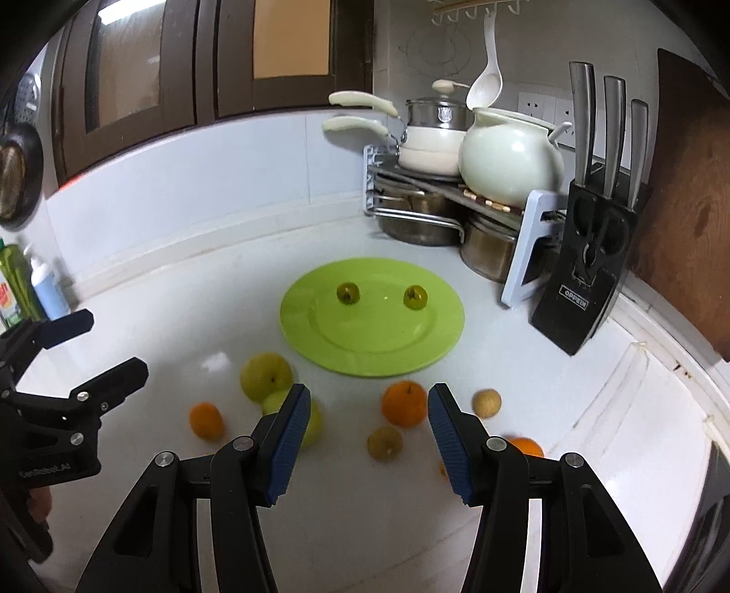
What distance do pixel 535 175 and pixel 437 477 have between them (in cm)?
34.0

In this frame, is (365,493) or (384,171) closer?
(365,493)

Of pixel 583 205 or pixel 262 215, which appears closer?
pixel 583 205

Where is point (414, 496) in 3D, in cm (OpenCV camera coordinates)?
(3.5, 14.0, 18.0)

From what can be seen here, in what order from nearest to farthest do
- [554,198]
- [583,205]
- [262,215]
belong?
[583,205]
[554,198]
[262,215]

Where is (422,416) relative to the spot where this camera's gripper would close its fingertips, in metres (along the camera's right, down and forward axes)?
(0.042, 0.047, 0.087)

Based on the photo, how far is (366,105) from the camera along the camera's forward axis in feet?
1.345

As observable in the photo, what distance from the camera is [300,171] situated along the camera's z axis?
0.511 m

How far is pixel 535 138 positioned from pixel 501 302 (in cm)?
23.5

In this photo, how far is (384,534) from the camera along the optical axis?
0.156 m

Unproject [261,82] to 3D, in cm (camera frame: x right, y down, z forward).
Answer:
(-22.3, -47.6, 40.0)

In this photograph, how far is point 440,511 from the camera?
6.67 inches

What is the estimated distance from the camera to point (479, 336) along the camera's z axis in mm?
321

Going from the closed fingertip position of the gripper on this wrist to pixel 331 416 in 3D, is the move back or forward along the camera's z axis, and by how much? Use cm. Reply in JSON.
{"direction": "forward", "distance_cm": 10.8}

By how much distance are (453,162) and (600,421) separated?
42.9 cm

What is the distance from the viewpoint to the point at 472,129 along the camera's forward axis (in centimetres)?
30.1

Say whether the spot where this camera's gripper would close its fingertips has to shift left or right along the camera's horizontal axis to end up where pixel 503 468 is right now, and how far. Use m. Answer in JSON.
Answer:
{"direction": "right", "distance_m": 0.035}

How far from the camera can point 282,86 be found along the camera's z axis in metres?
0.427

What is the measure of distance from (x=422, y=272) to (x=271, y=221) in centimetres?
33.5

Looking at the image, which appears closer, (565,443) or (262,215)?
(565,443)

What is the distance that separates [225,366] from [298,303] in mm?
118

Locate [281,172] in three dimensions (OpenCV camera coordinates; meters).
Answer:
(-0.176, -0.282, 0.494)

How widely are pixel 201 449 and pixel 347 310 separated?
23.2 centimetres

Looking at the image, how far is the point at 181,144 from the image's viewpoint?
35.8cm

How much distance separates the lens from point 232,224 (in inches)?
19.46

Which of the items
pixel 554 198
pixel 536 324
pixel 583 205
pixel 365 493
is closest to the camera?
pixel 365 493

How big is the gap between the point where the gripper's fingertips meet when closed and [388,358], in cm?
14.7
